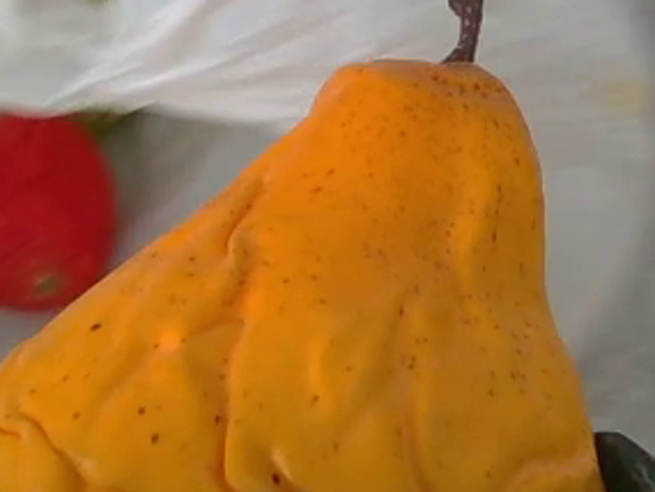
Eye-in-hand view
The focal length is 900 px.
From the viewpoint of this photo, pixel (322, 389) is 77 mm away.
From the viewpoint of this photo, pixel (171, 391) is 76 mm away.
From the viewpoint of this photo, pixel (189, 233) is 91 mm away.
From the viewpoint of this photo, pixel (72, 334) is 82 mm away.
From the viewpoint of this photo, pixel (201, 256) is 87 mm away.
